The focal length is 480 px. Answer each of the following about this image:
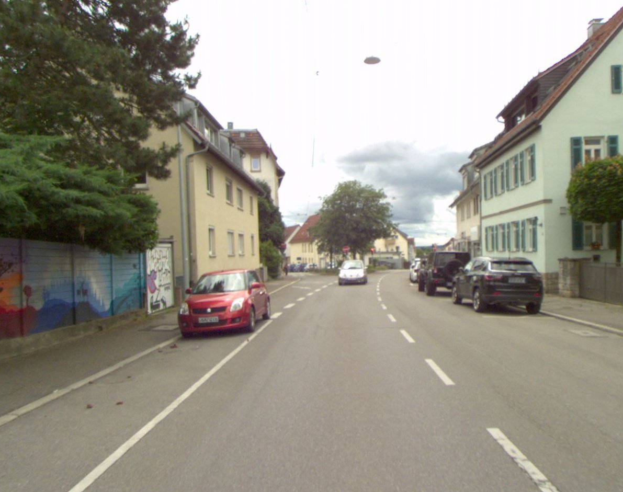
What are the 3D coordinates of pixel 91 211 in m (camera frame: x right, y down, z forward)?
(-3.63, -0.55, 8.17)

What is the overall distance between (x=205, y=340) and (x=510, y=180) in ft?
57.7

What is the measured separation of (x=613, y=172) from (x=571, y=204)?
1.98 metres

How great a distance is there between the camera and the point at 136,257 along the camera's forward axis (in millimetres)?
13707

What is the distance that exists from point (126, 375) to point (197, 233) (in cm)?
1227

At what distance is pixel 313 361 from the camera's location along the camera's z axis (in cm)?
798

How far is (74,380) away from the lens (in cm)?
758

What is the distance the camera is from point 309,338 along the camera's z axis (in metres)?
10.4

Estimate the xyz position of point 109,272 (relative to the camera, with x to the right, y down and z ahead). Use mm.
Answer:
(-5112, 693, 12492)

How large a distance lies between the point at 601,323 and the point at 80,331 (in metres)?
12.2

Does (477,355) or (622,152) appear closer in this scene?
(477,355)

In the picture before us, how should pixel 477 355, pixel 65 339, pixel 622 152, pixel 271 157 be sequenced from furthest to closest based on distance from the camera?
pixel 271 157 → pixel 622 152 → pixel 65 339 → pixel 477 355

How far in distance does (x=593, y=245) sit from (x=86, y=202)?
17.9m

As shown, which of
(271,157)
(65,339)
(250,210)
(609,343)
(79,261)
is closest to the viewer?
(609,343)

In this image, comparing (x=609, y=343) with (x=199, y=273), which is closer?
(x=609, y=343)

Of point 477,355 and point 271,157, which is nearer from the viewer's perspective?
point 477,355

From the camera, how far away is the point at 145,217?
9501mm

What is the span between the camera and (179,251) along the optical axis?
20.0m

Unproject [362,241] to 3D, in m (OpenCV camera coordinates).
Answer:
(6.11, -0.42, 55.24)

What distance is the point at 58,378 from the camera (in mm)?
7692

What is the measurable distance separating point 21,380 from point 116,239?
3511mm

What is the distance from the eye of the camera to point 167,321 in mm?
14552

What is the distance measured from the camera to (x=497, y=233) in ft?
82.2
